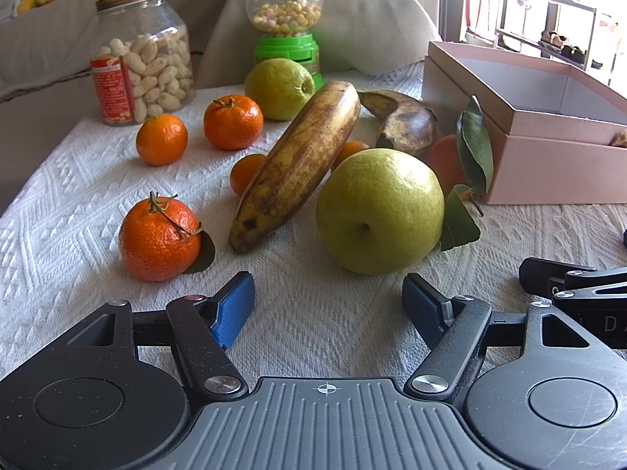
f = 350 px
one word, left or right: which side of the box at pixel (553, 121) is the yellow-green fruit at pixel (380, 206) on in the picture?

Left.

Looking at the green candy dispenser, would the yellow-green fruit at pixel (380, 206) have to come closer to the camera or go farther from it to end up there?

Farther.

is the green candy dispenser farther from the camera than the box at pixel (553, 121) or closer? one word please

Farther.

is the yellow-green fruit at pixel (380, 206) too wide for a gripper opening of 5 inches?

Nope.

With respect to the box at pixel (553, 121), does the yellow-green fruit at pixel (380, 206) appear down or up in the frame?

Down.

